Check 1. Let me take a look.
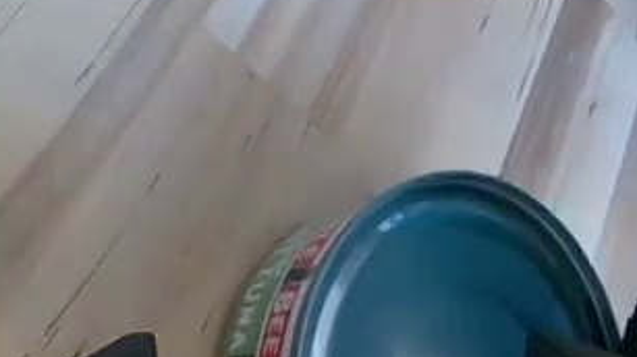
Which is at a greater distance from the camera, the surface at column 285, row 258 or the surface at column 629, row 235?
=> From the camera's viewpoint, the farther of the surface at column 285, row 258 and the surface at column 629, row 235 is the surface at column 629, row 235.
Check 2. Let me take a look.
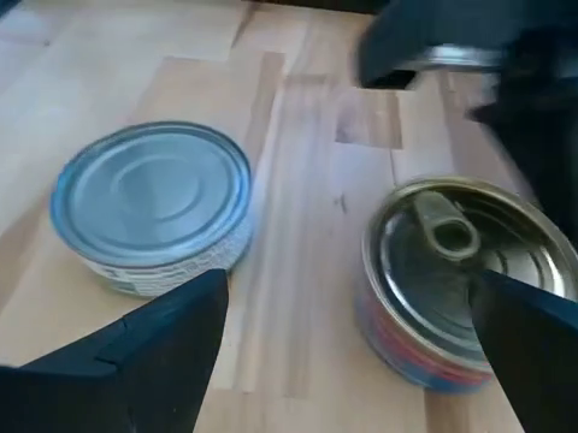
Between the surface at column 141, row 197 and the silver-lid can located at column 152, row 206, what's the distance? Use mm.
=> The surface at column 141, row 197 and the silver-lid can located at column 152, row 206 sit about 7 mm from each other.
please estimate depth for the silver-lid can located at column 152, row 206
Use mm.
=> The distance between the lens and the silver-lid can located at column 152, row 206 is 172 mm.
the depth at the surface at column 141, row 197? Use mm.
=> The surface at column 141, row 197 is at a depth of 175 mm.
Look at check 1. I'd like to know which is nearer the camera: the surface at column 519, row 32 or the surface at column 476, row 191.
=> Of the surface at column 476, row 191 and the surface at column 519, row 32, the one nearer the lens is the surface at column 476, row 191.
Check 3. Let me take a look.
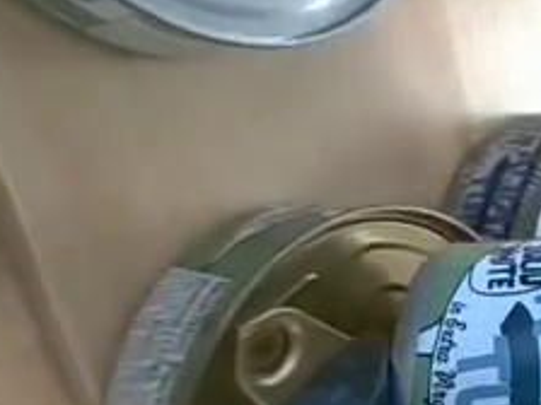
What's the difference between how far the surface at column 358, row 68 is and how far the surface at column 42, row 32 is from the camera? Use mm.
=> Compared with the surface at column 42, row 32, the surface at column 358, row 68 is farther from the lens by 36 mm.
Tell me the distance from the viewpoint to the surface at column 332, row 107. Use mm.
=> The surface at column 332, row 107 appears at a camera distance of 178 mm.
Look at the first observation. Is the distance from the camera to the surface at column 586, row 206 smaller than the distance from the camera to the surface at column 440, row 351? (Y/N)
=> N
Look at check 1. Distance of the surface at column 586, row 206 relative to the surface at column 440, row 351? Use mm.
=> From the surface at column 440, row 351 to the surface at column 586, row 206 it is 106 mm.
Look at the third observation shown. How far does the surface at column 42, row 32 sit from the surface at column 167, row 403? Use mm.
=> A straight line from the surface at column 167, row 403 to the surface at column 42, row 32 would be 67 mm long.
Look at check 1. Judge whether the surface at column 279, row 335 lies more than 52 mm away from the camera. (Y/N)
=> Y
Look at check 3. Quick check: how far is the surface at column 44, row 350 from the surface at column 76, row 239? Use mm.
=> A straight line from the surface at column 44, row 350 to the surface at column 76, row 239 would be 53 mm long.
